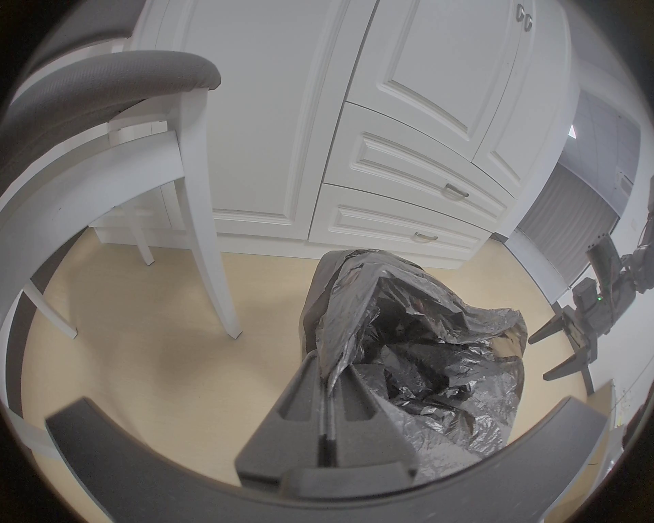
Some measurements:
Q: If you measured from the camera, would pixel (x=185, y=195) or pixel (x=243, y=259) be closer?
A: Pixel (x=185, y=195)
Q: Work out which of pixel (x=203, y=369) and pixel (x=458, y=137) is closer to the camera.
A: Pixel (x=203, y=369)
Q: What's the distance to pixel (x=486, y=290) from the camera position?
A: Around 0.751 m
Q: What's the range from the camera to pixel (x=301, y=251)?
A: Around 0.551 m
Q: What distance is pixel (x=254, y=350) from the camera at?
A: Around 0.343 m
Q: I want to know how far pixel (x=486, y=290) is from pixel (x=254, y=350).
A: Around 1.106 m
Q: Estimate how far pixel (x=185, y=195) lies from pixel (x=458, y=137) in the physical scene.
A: Around 0.564 m
